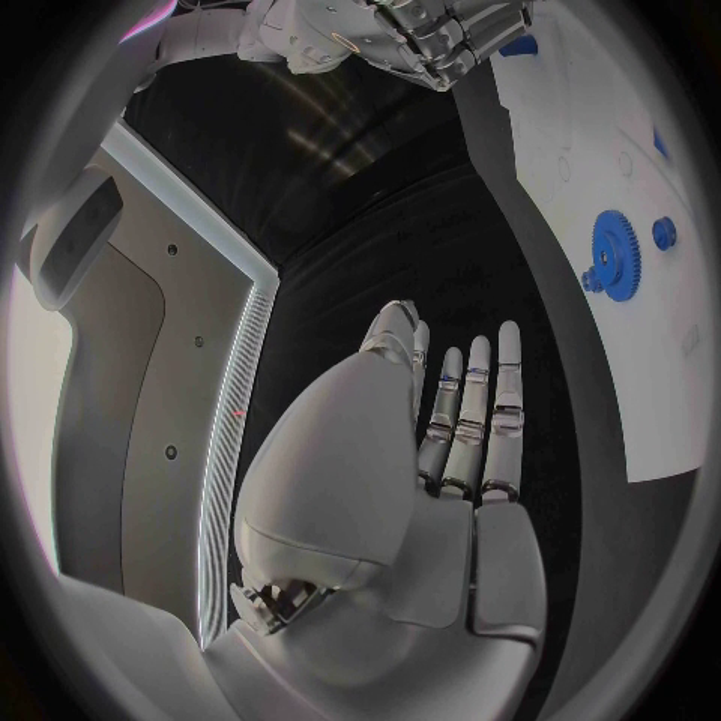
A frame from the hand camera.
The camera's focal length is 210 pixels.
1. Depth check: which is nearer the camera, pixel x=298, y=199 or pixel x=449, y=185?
Pixel x=449, y=185.
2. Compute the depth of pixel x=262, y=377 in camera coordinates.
About 1.42 metres.
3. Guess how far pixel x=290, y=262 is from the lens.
About 1.92 metres.
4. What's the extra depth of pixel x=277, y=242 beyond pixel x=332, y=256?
About 0.42 metres.
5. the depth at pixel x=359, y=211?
About 1.34 metres.
